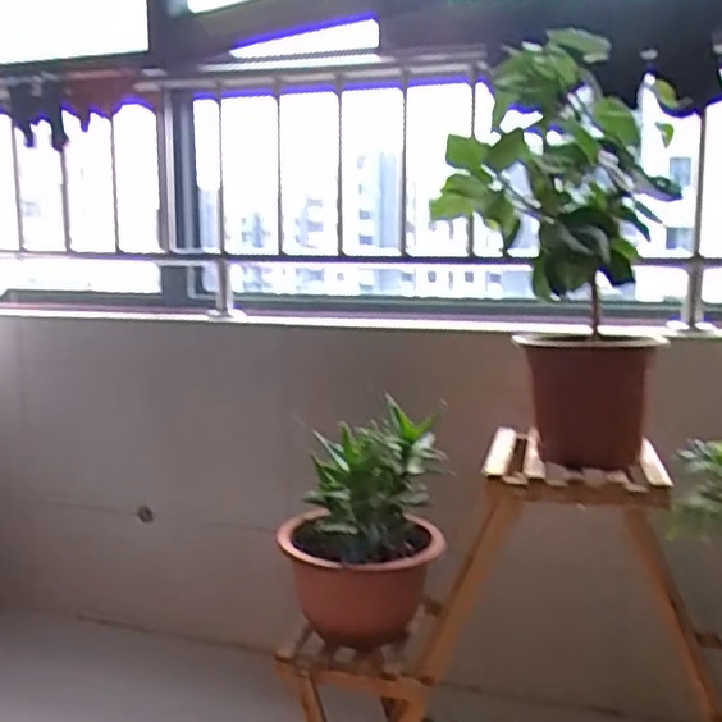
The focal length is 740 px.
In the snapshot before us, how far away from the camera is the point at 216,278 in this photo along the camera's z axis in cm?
163.0

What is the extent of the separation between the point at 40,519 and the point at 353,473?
36.96 inches

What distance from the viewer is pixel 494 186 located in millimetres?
1035

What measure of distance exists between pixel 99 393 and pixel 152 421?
0.128 meters

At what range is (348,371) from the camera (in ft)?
4.457

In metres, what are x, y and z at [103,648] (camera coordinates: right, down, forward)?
(-0.537, 0.598, 1.551)

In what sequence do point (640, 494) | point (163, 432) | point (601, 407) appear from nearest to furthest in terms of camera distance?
point (640, 494) < point (601, 407) < point (163, 432)

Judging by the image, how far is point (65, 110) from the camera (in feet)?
5.270

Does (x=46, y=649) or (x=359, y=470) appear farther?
(x=46, y=649)

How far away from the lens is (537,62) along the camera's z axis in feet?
3.172

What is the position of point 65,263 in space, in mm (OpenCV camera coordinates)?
(-655, -217, 1654)

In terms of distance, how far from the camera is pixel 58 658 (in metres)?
1.536

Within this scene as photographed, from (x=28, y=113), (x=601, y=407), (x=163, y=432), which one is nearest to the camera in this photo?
(x=601, y=407)

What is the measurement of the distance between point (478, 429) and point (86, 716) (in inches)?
38.49

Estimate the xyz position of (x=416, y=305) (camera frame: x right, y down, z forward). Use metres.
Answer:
(0.105, -0.105, 1.405)

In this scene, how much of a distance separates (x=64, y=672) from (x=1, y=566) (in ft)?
0.944

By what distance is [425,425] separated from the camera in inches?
42.61

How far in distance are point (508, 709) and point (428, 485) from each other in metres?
0.578

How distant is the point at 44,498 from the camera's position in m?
1.632

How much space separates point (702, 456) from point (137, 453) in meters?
1.112

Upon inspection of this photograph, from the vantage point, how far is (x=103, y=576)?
1.593 meters

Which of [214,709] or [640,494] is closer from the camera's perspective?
[640,494]

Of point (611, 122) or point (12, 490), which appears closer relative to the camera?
point (611, 122)
